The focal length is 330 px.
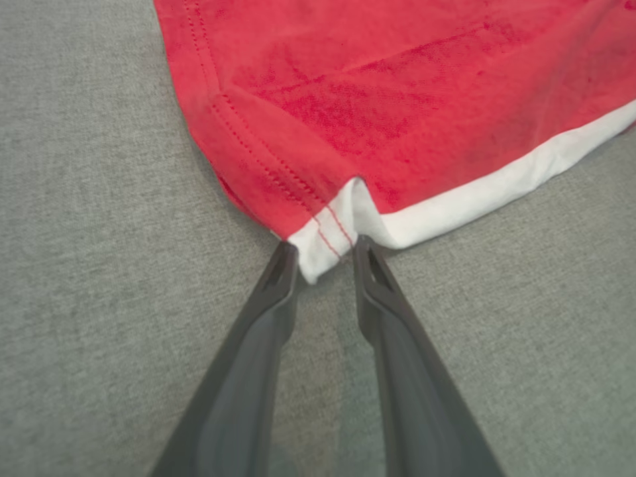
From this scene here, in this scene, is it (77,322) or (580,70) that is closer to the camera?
(77,322)

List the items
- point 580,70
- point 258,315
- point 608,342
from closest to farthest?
1. point 258,315
2. point 608,342
3. point 580,70

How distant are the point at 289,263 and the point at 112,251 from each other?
5.6cm

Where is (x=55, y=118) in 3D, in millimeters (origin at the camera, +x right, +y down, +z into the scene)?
(-97, -45, 113)

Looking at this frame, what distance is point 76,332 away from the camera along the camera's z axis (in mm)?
86

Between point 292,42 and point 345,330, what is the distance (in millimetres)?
115

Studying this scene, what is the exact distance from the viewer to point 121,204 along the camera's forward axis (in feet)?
0.34

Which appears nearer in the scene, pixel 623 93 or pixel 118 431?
pixel 118 431

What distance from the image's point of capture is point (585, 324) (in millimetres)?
127

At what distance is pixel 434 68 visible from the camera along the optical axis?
0.13m

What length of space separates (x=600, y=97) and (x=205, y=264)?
204 millimetres

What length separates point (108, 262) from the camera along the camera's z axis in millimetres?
95

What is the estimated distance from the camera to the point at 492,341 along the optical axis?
11.4 centimetres

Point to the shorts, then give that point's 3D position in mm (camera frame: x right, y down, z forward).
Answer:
(418, 99), at (41, -57, 132)

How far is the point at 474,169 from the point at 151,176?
12.2 centimetres

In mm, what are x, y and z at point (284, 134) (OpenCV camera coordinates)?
(-11, -35, 108)

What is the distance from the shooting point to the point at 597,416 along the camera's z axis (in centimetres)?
11.6

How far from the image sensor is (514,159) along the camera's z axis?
13.9cm
